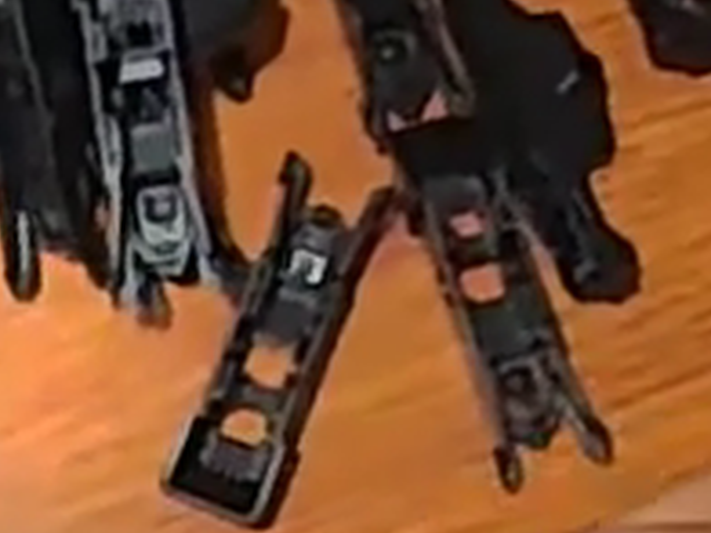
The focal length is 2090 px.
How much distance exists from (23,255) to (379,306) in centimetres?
6.6

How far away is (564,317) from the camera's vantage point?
15.45 inches

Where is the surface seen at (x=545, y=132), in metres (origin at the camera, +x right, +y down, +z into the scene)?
(0.035, -0.025, 0.394)

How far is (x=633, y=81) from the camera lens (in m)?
0.408

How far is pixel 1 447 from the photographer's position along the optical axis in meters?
0.374

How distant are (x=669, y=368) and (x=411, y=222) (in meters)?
0.055

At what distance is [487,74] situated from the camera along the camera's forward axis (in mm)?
397

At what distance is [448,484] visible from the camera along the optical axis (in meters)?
0.377

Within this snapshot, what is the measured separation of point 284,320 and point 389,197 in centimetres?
3.0

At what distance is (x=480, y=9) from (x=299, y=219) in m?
0.054

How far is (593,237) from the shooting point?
0.388 meters

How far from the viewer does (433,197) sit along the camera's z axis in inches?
15.45

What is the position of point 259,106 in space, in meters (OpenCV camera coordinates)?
(-0.018, -0.030, 0.401)

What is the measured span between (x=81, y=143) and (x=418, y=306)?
0.227 feet

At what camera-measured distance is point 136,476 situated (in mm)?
373

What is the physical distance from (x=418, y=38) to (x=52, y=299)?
0.278 ft

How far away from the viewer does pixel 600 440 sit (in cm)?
38.3

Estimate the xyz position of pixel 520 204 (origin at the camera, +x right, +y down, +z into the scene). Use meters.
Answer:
(0.030, -0.011, 0.390)
